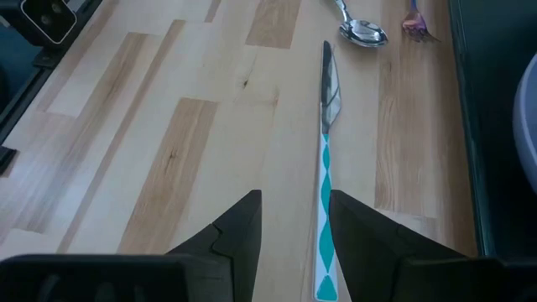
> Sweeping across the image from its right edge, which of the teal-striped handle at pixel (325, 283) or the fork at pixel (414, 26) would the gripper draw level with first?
the fork
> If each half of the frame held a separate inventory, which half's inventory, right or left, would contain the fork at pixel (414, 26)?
right
